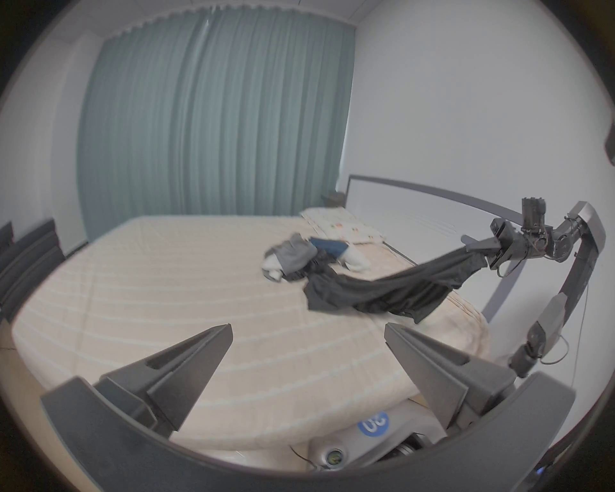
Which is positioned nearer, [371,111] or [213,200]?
[371,111]

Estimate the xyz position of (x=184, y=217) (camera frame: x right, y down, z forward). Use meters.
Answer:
(-1.050, -0.238, 1.211)

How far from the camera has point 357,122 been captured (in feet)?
4.519

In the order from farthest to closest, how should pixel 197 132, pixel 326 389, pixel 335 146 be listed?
1. pixel 335 146
2. pixel 197 132
3. pixel 326 389

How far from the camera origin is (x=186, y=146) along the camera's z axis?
4.105 ft

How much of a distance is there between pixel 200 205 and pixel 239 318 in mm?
1571

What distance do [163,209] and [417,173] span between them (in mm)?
2261

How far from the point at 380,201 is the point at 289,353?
1.117 meters

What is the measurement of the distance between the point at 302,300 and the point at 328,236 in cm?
55.1

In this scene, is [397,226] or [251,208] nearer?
[397,226]

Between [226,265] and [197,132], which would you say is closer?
[226,265]

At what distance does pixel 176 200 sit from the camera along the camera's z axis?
4.652ft

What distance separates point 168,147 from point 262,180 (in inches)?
41.43

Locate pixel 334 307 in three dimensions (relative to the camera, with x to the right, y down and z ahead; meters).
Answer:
(0.089, 0.196, 0.509)

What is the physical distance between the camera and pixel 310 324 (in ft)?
1.493

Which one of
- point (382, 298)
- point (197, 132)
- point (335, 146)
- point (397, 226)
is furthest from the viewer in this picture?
point (335, 146)

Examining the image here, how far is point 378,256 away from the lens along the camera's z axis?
935 mm

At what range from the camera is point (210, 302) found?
1.527 ft

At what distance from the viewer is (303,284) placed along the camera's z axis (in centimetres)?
62.6

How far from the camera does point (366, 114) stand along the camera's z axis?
121.4 centimetres

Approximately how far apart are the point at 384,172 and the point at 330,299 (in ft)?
3.409

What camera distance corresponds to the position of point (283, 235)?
1.065m

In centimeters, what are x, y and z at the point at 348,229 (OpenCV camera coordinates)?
(26.7, -10.6, 105.7)
